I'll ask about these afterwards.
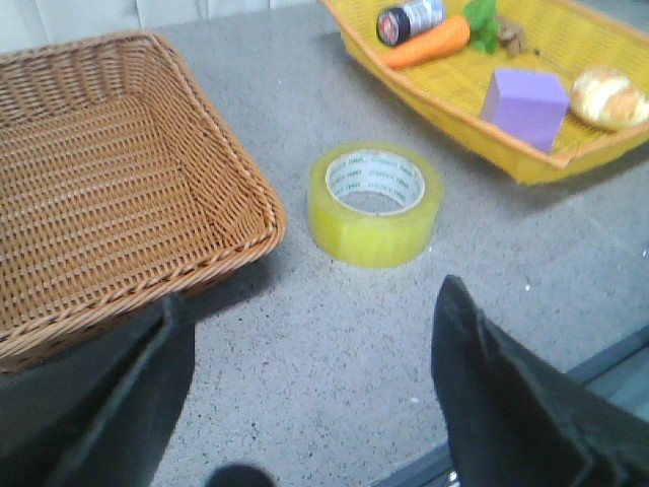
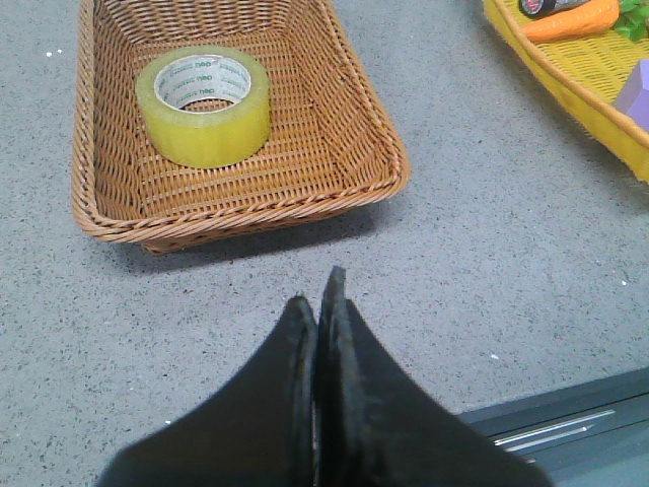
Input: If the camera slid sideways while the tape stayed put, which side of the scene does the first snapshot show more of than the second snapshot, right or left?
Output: left
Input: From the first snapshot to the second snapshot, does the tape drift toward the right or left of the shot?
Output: left
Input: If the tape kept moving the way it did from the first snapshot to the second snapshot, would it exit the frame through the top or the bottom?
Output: the top
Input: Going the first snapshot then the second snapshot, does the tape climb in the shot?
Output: yes
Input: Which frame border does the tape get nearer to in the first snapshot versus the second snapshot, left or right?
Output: right
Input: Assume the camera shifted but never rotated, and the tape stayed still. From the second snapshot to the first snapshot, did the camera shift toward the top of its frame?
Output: yes
